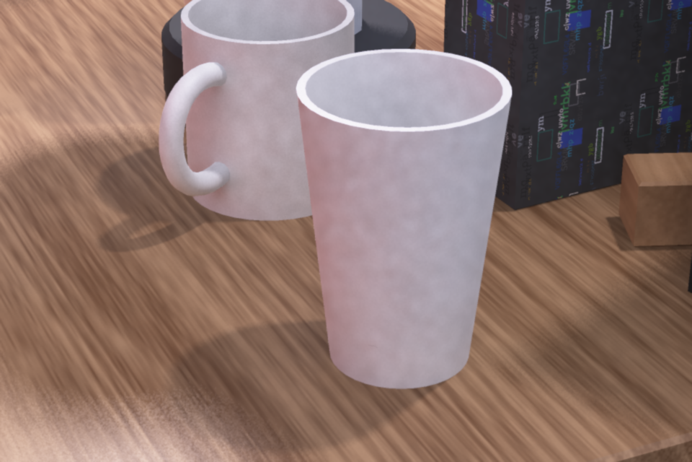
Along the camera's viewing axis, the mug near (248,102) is 693 mm out.
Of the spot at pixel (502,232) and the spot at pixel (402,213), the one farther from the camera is the spot at pixel (502,232).
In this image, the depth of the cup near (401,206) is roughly 557 mm.
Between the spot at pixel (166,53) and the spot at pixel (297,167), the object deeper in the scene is the spot at pixel (166,53).
